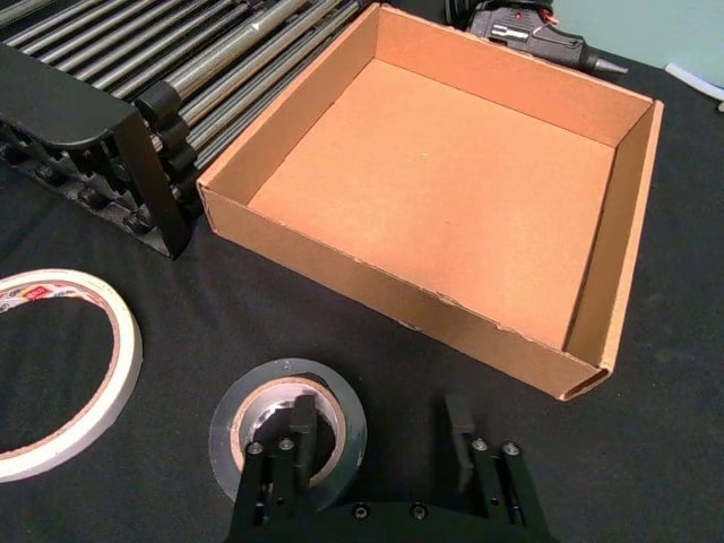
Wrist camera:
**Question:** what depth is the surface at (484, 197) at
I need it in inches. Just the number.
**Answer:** 10.7

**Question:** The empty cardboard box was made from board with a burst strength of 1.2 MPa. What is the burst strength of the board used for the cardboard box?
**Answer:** The board's burst strength is 1.2 MPa.

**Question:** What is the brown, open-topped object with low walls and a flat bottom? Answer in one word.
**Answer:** Box

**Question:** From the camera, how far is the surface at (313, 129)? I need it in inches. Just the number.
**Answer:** 11.5

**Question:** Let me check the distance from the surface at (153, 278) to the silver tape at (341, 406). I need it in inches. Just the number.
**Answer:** 4.7

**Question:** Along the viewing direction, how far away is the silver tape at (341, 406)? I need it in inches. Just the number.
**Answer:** 7.1

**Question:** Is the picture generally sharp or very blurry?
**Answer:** Generally sharp

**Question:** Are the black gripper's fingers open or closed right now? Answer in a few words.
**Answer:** They are open

